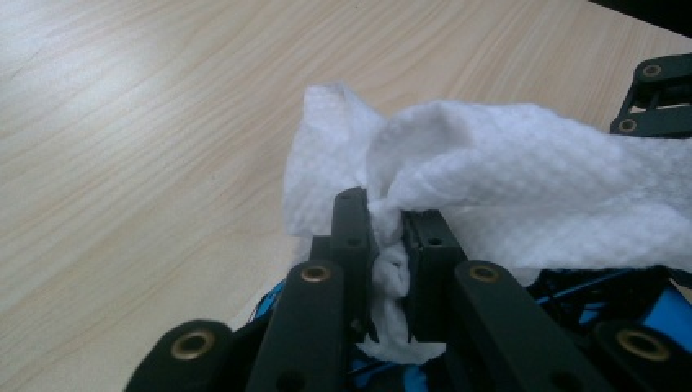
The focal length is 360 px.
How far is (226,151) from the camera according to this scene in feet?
0.53

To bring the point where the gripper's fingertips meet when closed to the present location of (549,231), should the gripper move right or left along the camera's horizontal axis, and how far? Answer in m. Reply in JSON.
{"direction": "right", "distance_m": 0.041}

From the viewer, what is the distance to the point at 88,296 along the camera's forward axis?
0.400 feet

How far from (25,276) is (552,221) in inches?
6.68

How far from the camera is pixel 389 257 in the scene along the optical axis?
8.7 centimetres

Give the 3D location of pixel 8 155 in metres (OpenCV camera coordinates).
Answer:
(-0.144, -0.017, 0.150)

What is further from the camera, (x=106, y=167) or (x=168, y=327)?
(x=106, y=167)

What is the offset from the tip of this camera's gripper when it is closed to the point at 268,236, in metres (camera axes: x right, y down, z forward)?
(-0.040, 0.008, 0.027)

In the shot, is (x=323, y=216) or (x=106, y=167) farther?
(x=106, y=167)

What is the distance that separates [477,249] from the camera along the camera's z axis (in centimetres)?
9.1

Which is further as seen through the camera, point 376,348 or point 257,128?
point 257,128

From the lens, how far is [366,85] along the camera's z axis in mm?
196

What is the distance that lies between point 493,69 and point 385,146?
0.504 ft

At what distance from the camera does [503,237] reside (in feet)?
0.30

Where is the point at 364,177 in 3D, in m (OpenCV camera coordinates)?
(0.005, -0.005, 0.101)

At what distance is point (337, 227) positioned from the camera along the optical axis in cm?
8.1

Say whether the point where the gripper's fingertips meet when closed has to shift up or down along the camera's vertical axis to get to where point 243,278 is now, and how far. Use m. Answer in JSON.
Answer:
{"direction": "down", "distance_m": 0.023}

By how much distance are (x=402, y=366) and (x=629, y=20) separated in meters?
0.32

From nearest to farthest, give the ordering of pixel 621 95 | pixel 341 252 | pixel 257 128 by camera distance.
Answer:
1. pixel 341 252
2. pixel 257 128
3. pixel 621 95

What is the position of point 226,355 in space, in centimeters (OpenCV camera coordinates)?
(-1.9, 2.5, 5.5)

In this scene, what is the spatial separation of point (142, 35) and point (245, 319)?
17.8cm

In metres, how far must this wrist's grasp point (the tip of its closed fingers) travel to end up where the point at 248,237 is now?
0.06

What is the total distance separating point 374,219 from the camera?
0.301 feet

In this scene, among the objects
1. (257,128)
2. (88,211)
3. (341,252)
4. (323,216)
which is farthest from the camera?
(257,128)

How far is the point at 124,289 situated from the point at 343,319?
103 millimetres

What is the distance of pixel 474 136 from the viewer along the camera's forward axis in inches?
3.25

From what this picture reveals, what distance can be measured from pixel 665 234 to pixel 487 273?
2.03 inches
